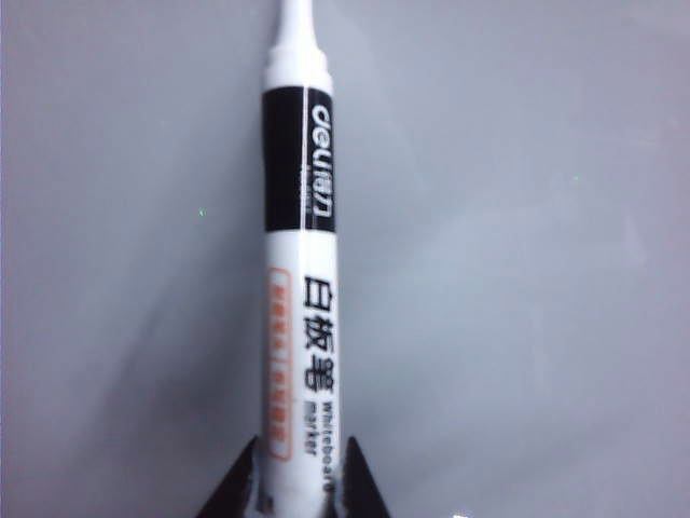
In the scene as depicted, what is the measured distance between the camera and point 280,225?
97 millimetres

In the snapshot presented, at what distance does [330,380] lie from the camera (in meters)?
0.09

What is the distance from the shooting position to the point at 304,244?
9.6 centimetres

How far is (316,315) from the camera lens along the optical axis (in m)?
0.09

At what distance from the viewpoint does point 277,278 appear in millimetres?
95

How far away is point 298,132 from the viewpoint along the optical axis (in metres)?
0.10

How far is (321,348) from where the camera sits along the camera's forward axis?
0.09 metres

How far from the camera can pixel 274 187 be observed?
0.10 metres
